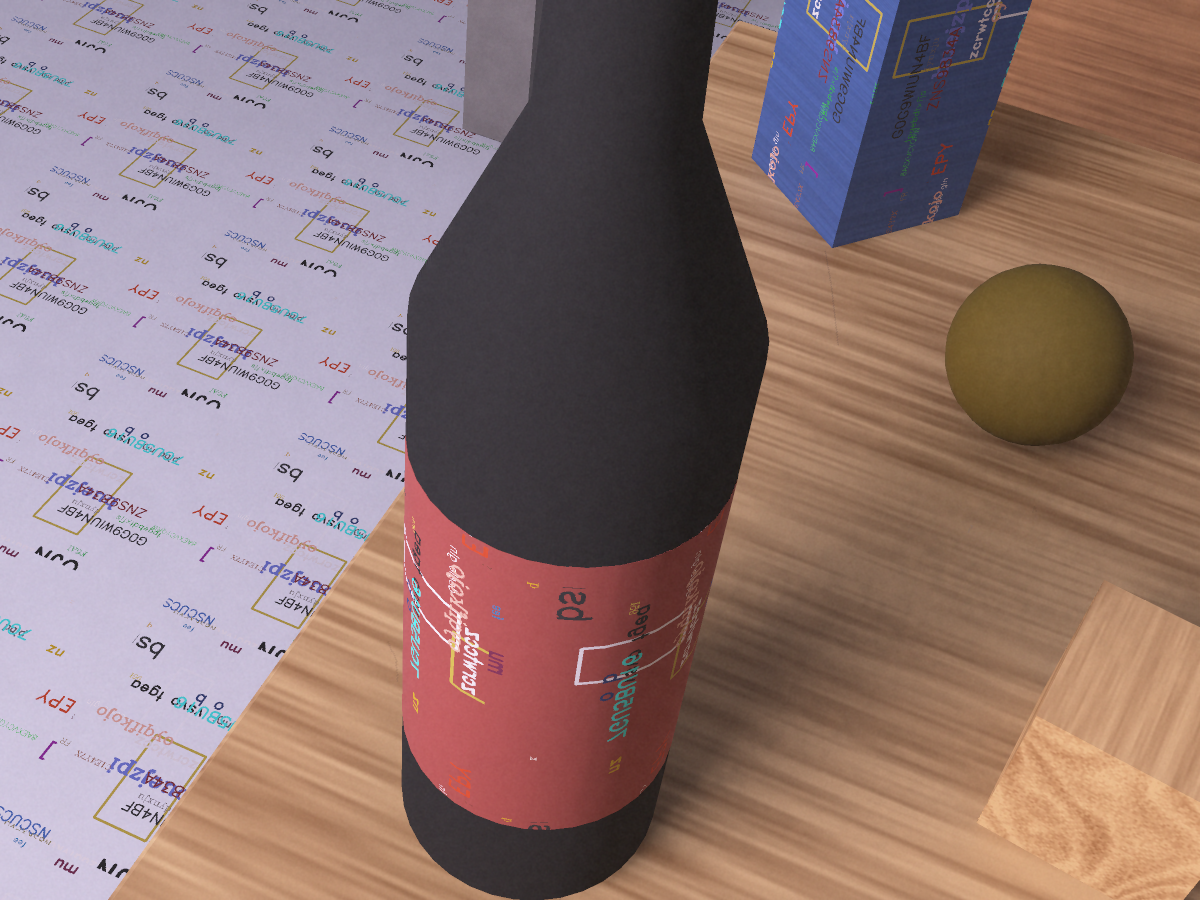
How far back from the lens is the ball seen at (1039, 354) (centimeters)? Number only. 52.5
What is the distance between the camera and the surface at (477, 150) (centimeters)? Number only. 171.9
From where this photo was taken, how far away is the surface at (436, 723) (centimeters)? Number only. 38.2
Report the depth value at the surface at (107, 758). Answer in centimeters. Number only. 114.8
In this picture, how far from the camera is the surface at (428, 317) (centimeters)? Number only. 30.2
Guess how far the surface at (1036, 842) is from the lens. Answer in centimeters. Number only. 44.8
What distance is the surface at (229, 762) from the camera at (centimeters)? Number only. 44.6
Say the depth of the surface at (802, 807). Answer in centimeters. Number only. 45.6
